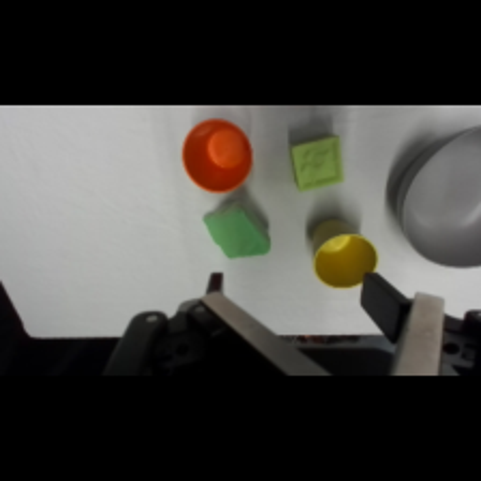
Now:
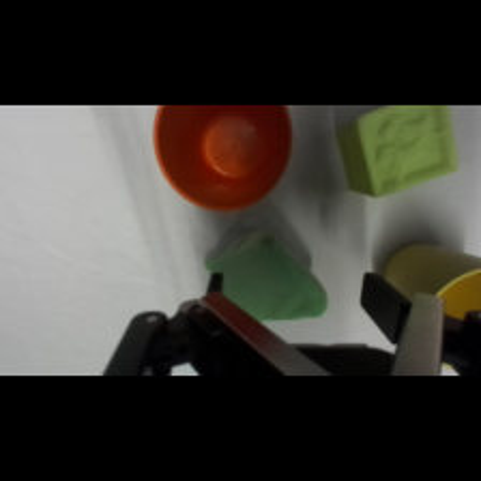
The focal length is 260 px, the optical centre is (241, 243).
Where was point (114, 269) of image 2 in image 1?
[145, 217]
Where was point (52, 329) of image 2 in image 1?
[101, 252]
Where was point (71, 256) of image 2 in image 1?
[118, 206]
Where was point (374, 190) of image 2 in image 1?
[300, 187]
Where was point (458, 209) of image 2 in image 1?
[357, 200]
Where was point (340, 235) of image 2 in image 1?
[287, 209]
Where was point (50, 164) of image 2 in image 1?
[109, 147]
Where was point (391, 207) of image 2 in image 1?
[319, 195]
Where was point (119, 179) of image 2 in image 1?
[153, 161]
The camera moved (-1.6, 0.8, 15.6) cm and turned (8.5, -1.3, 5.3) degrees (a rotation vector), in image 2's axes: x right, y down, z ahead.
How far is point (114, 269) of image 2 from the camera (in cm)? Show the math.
Same point in image 1: (145, 217)
Lens distortion: small
Corrected for the turn = (145, 217) rotated by (-8.5, 1.3, -5.3) degrees = (152, 264)
Shift in x = 152 - 114 = 38 px
Pixels from centre = 152 - 241 = -89 px
Depth = (focal length × move right - pixels from centre × move ahead) / shift = (260 × (-1.6) - (-89) × 15.6) / 38 = (-416 - (-1388.4)) / 38 = 972.4 / 38 = 25.6 cm
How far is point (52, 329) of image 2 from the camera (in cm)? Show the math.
Same point in image 1: (101, 252)
Lens distortion: small
Corrected for the turn = (101, 252) rotated by (-8.5, 1.3, -5.3) degrees = (109, 304)
Shift in x = 109 - 52 = 57 px
Pixels from centre = 109 - 241 = -132 px
Depth = (focal length × move right - pixels from centre × move ahead) / shift = (260 × (-1.6) - (-132) × 15.6) / 57 = (-416 - (-2059.2)) / 57 = 1643.2 / 57 = 28.8 cm
